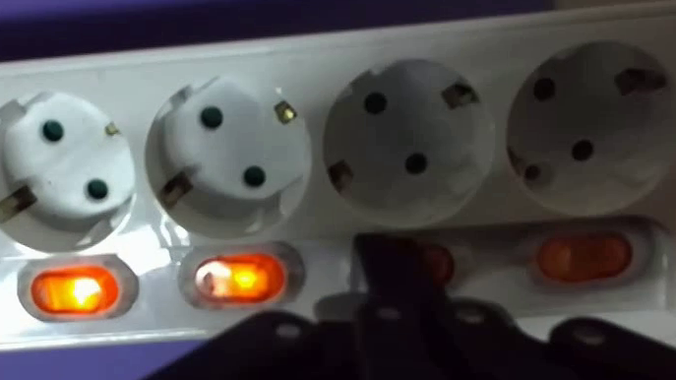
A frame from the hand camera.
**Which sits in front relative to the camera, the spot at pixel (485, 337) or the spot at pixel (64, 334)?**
the spot at pixel (485, 337)

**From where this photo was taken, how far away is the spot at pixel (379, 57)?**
about 164mm

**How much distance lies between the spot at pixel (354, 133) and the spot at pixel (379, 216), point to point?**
about 23mm

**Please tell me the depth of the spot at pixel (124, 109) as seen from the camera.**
about 164mm

